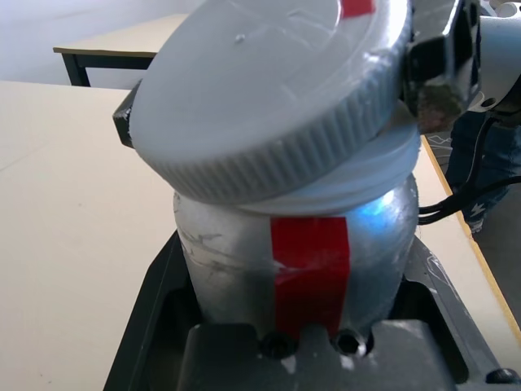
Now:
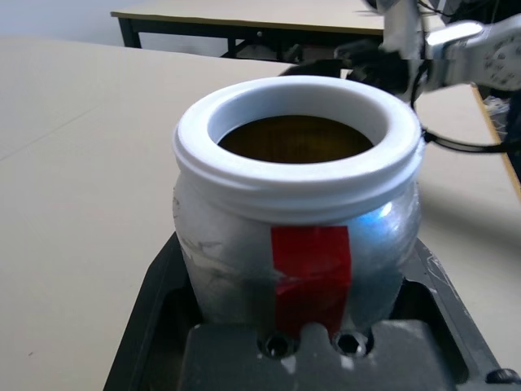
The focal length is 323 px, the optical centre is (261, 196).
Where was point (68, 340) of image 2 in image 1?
out of view
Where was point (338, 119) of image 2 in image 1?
moved
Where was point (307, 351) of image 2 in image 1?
on the gripper
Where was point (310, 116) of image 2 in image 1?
moved
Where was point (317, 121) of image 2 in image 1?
moved
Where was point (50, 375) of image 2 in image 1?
out of view
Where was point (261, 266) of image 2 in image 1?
on the gripper
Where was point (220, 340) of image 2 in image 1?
on the gripper
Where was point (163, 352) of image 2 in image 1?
on the gripper
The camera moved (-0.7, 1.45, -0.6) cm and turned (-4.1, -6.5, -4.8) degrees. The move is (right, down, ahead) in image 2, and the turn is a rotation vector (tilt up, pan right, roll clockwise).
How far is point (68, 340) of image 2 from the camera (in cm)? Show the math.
Same point in image 1: out of view, so can't triangulate
Estimated depth ~ 19.5 cm
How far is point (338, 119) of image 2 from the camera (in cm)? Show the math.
Same point in image 1: it moved, so can't triangulate
Estimated depth ~ 8.8 cm
